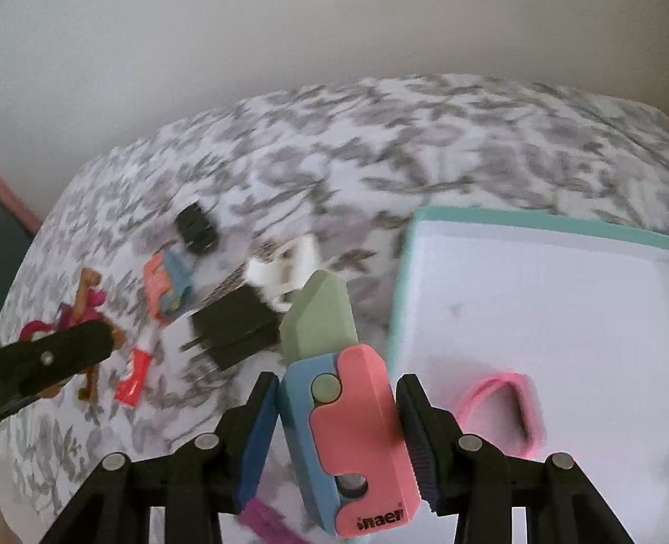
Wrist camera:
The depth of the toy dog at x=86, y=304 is 122 mm.
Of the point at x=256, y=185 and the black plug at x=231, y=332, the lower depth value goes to the black plug at x=231, y=332.
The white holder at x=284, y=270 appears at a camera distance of 227 mm.
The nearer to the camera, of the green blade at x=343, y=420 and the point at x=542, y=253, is the green blade at x=343, y=420.
